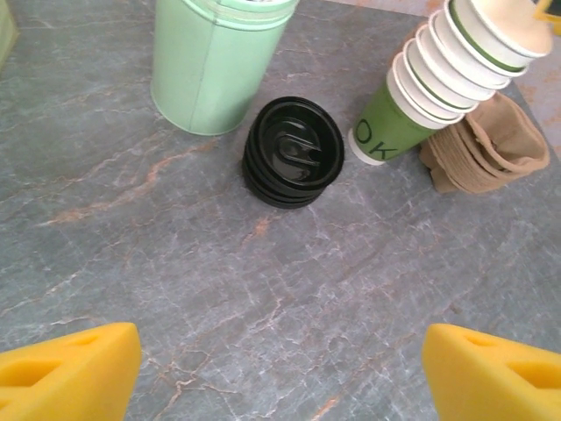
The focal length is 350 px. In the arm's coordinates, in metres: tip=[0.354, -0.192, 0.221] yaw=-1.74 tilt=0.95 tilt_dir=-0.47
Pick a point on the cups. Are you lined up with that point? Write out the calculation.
Cups: pixel (438, 79)
Spot straight below the gripper: (181, 360)
Error right in the picture ≈ 0.172 m
Error up in the picture ≈ 0.218 m
Picture right, in the arm's axes = (cos(yaw), sin(yaw)) = (cos(-1.74), sin(-1.74)) = (-0.168, -0.986)
Picture up, in the arm's axes = (-sin(yaw), cos(yaw)) = (0.986, -0.168)
Move = error right × picture right + error up × picture up = 0.172 × (-0.168, -0.986) + 0.218 × (0.986, -0.168) = (0.186, -0.206) m
New position = tip + move = (0.354, -0.192) + (0.186, -0.206) = (0.540, -0.398) m
Distance to move = √(0.186² + (-0.206)²) = 0.278 m
Lined up (within 0.02 m)? 0.278 ≥ 0.02, so no
